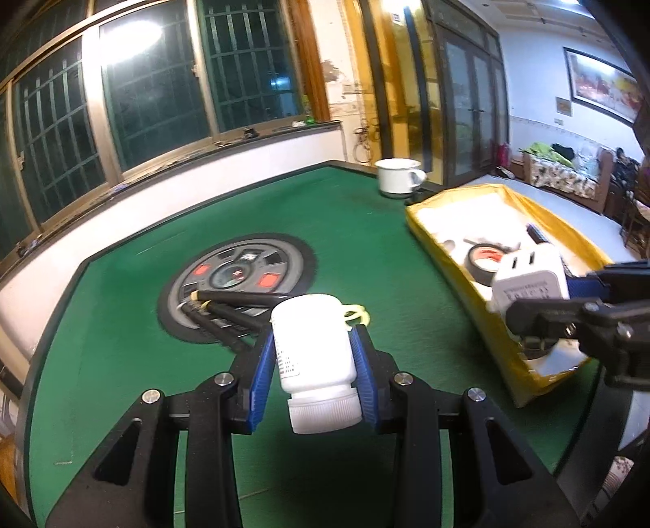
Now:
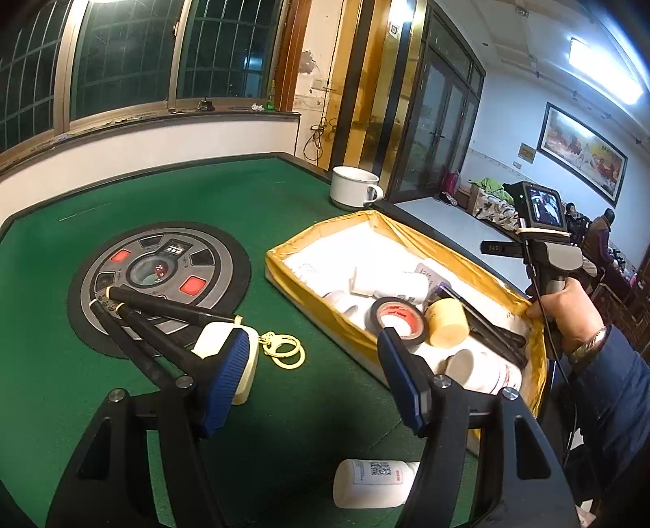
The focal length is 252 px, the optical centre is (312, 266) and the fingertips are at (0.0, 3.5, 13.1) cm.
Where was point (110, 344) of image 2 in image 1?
[200, 334]
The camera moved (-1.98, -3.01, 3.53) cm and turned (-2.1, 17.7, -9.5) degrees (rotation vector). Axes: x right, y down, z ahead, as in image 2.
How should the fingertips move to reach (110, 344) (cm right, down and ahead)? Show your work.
In image 1: (200, 334)
Lens distortion: too large to triangulate
Depth by eye: about 15.8 cm
Right of the camera: about -17.5 cm
Down from the camera: about 6.8 cm
From the fingertips = (right, down, depth) - fingertips = (-17.5, 6.8, 15.8) - (0.0, 3.5, 13.1) = (-17.5, 3.3, 2.7) cm
Is that point where the fingertips would close? no
